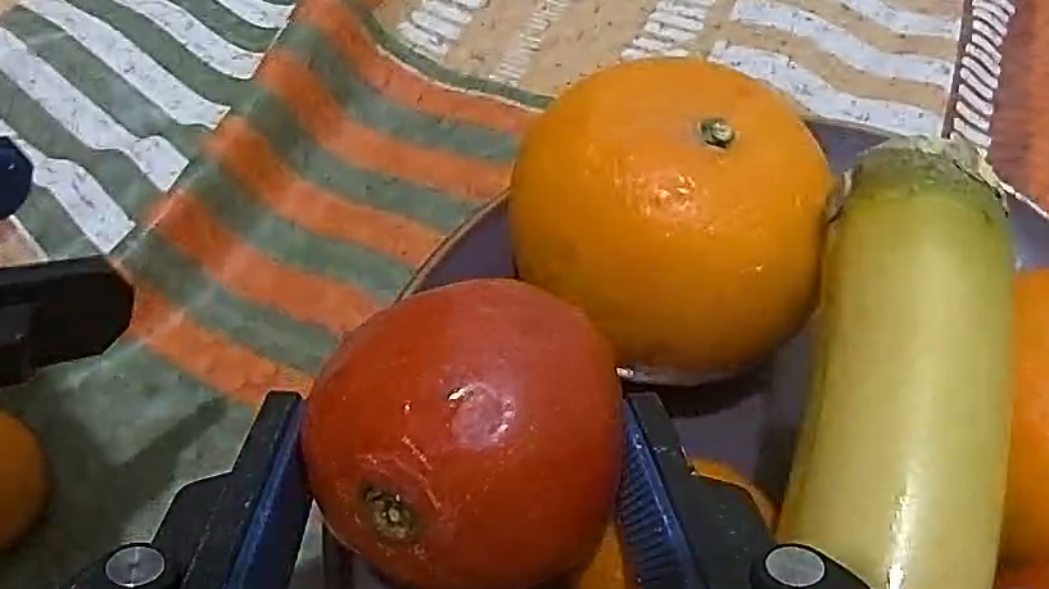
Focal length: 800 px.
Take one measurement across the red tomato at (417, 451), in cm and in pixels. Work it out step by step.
Real span ≈ 4.3 cm
Edges: (307, 472), (621, 413)
Span in the image = sqrt((621 - 307)^2 + (472 - 413)^2) = 319 px
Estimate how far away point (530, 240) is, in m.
0.152
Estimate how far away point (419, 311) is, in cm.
10.9
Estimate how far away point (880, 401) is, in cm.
10.3
